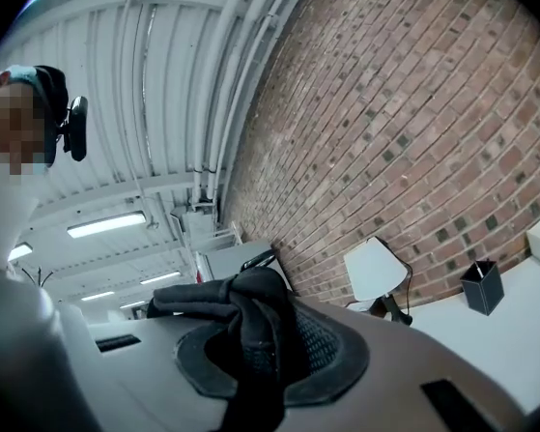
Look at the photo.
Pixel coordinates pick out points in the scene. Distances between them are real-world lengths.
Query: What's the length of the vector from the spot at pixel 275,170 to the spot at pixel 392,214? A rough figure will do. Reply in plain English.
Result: 80 cm or so.
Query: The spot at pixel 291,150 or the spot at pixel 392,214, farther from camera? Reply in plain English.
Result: The spot at pixel 291,150 is deeper.
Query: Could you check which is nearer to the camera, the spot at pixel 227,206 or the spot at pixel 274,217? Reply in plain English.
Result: That would be the spot at pixel 274,217.
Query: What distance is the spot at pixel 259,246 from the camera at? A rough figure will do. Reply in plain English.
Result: About 111 cm from the camera.
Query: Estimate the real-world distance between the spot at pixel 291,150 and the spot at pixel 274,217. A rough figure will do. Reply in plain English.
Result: Roughly 52 cm.
